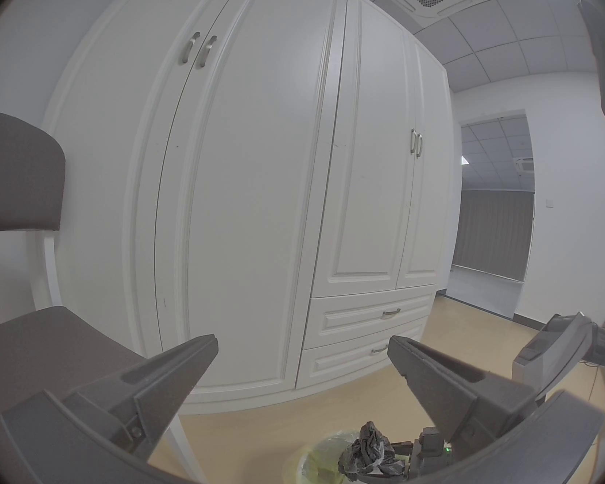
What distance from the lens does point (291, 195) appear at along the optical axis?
0.465 m

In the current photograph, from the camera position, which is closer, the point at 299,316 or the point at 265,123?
the point at 265,123

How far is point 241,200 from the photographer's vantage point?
1.356ft

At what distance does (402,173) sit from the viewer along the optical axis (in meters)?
0.635

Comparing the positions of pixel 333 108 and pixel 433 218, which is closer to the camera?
pixel 333 108

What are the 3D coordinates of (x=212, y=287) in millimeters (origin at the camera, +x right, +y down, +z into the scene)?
(-210, 105, 410)

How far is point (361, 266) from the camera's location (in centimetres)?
60.4

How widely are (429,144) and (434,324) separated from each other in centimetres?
139.9

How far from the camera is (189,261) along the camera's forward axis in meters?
0.381

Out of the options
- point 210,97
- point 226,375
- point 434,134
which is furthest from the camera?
point 434,134

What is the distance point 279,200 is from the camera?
453 millimetres

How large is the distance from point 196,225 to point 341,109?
509 millimetres

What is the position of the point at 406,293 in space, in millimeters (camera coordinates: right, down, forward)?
(458, 225, 750)

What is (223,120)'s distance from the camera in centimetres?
36.5

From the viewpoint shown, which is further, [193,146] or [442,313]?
[442,313]

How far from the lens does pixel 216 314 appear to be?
422 mm

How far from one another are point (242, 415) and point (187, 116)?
88.2cm

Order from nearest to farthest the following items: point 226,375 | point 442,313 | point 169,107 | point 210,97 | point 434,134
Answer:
point 169,107 → point 210,97 → point 226,375 → point 434,134 → point 442,313

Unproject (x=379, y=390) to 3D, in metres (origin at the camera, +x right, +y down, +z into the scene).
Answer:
(0.340, 0.647, 0.657)

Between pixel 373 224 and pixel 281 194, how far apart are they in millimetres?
327

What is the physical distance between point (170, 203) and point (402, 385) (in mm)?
1100

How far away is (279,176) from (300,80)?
11.29 inches

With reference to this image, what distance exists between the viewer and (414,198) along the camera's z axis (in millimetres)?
686
